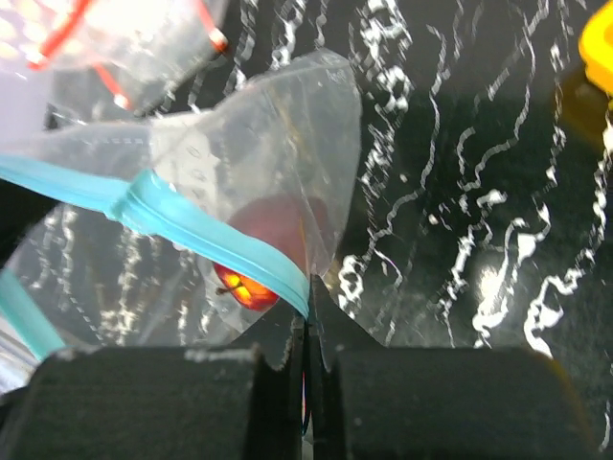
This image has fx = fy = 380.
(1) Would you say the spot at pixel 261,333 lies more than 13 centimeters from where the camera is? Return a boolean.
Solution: False
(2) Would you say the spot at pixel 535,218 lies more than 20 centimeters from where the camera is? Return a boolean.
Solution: True
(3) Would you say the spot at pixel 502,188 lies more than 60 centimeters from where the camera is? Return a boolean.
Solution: False
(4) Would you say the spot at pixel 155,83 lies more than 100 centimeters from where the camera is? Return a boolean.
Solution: False
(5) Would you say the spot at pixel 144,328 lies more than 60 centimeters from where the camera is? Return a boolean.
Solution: False
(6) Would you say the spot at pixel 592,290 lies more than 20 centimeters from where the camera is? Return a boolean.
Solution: True
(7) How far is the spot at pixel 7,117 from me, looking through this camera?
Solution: 57.2 centimeters.
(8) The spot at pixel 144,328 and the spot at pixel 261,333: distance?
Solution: 45.7 centimeters.
